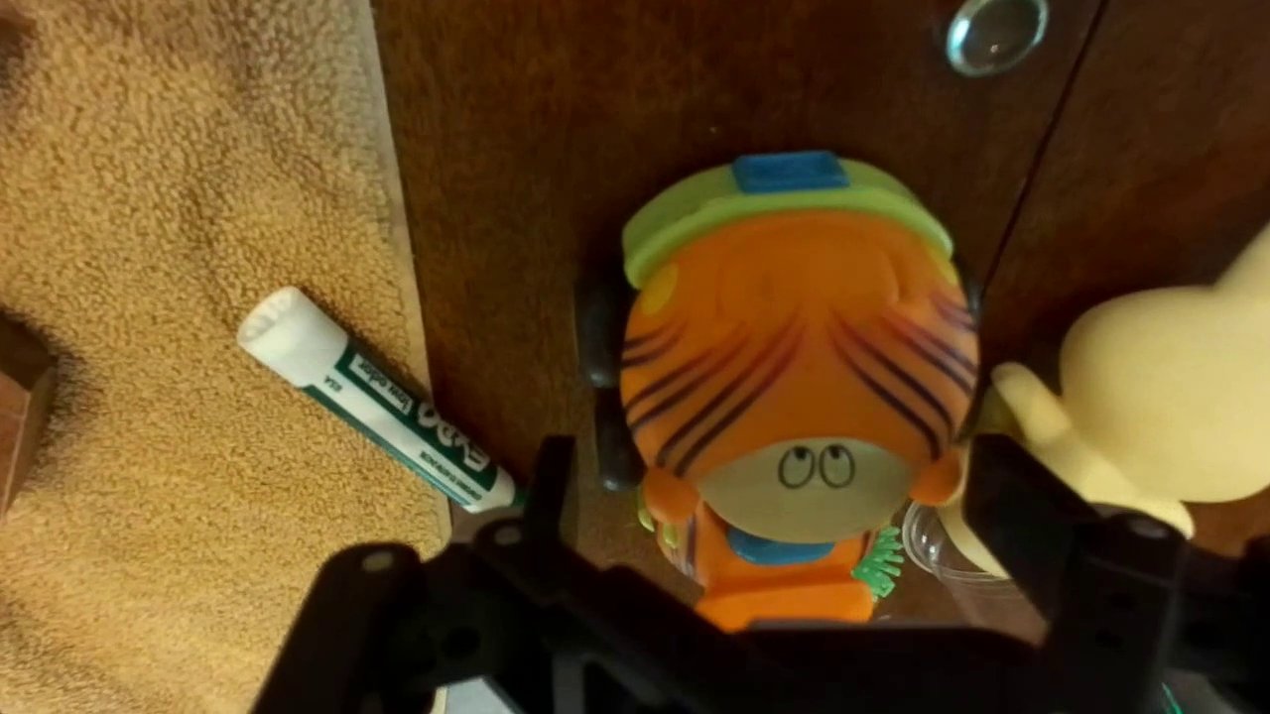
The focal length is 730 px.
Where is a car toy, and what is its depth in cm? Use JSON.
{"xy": [804, 259], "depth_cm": 13.7}
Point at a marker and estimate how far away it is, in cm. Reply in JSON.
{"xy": [396, 420], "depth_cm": 19.2}
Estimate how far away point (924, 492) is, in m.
0.152
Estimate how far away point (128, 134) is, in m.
0.147
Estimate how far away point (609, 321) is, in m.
0.171
